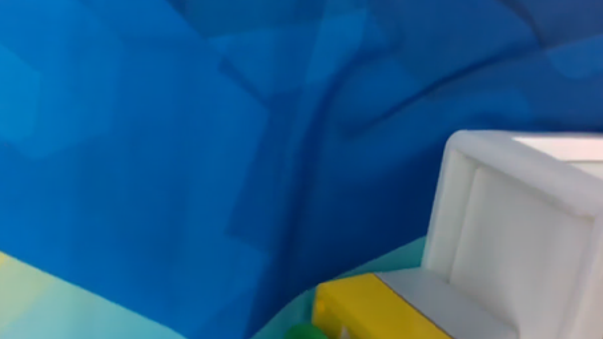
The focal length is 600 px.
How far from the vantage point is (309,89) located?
27.2cm

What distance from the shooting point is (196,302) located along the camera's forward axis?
0.289 m

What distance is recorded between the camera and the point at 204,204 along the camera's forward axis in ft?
0.895

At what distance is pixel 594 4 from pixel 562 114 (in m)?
0.057

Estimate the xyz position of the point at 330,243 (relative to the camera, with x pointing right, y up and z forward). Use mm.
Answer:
(15, -38, 305)

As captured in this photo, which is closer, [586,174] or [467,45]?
[586,174]

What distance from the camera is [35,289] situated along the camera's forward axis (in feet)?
0.848

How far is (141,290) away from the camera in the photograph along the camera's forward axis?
0.276m

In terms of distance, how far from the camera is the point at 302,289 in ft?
1.012

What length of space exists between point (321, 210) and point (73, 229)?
4.55 inches

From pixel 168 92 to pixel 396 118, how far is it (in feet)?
0.362

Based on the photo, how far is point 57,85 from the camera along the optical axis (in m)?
0.233

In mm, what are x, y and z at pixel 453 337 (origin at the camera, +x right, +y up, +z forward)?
(67, -74, 264)

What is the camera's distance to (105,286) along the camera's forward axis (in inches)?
10.60

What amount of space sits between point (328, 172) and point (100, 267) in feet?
0.375

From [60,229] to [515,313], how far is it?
0.205 m

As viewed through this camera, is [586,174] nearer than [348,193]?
Yes

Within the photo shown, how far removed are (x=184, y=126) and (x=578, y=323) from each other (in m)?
0.179

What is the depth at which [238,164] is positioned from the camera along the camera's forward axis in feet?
0.892

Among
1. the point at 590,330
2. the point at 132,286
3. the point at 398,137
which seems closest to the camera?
the point at 590,330

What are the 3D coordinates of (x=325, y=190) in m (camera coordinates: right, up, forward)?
(0.012, -0.010, 0.293)

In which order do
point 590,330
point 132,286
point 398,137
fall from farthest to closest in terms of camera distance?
point 398,137 → point 132,286 → point 590,330

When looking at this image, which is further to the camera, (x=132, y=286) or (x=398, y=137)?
(x=398, y=137)
